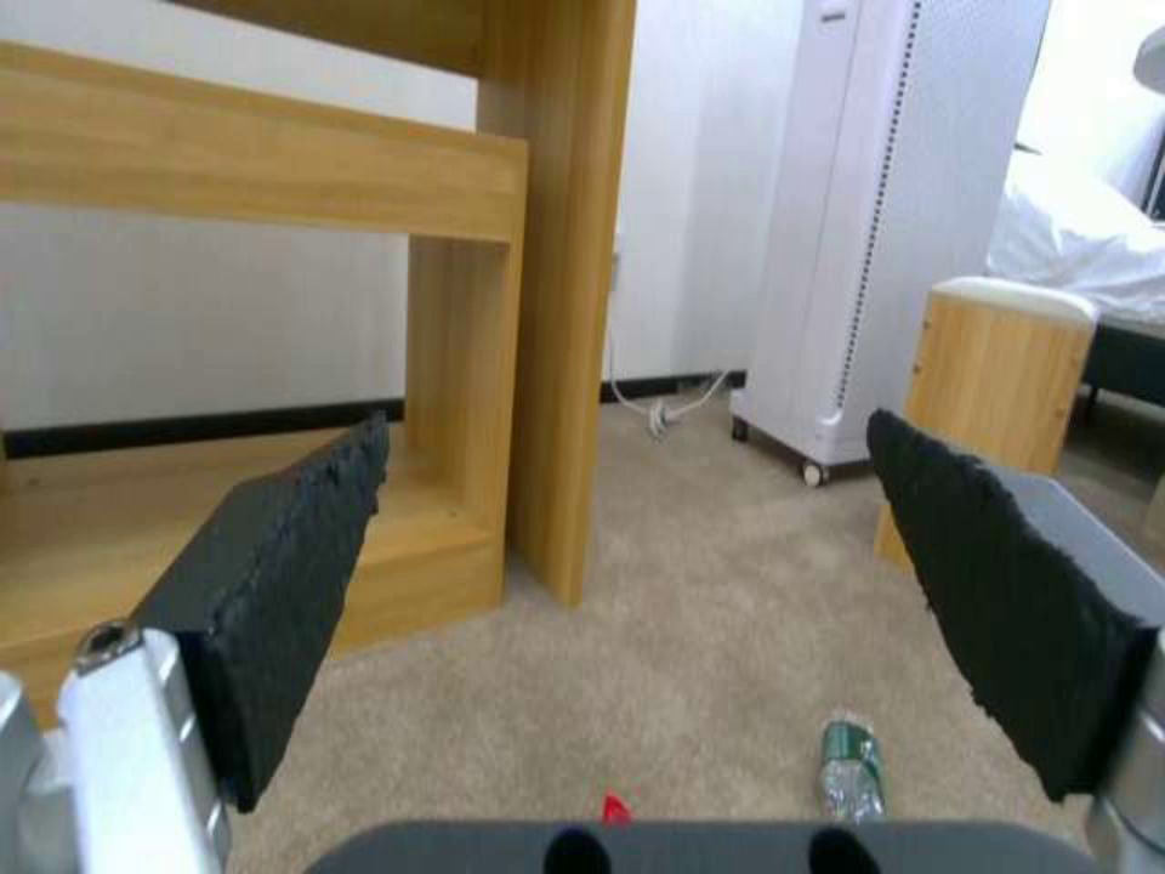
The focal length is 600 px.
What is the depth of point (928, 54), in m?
1.199
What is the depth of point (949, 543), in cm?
10.0
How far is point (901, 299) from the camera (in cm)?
138.5
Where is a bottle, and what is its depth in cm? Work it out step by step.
Position in the image: (850, 770)
Opposite edges: (818, 772), (882, 766)
Size in pixels = sqrt((882 - 818)^2 + (772 - 766)^2) = 64 px
Actual size ≈ 7.4 cm
Depth = focal length * actual size / size in pixels = 600 * 7.4 / 64 = 69.4 cm
